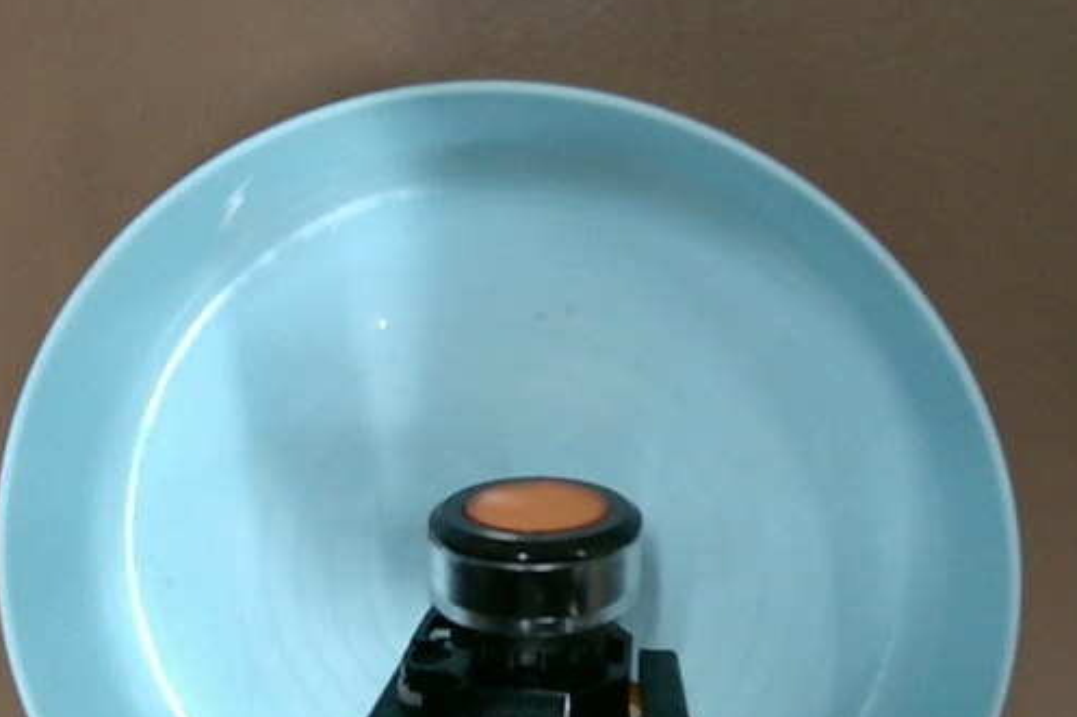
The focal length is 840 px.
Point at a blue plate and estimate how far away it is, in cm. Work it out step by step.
Position in the image: (417, 295)
Opposite edges: (8, 436), (999, 451)
Size in the image = √((999 - 8)² + (451 - 436)²) = 991 px
Real size ≈ 17.3 cm
Distance = focal length × real size / size in the image = 840 × 17.3 / 991 = 14.7 cm
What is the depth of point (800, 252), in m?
0.14
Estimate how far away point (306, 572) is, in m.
0.17
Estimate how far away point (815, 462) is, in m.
0.16
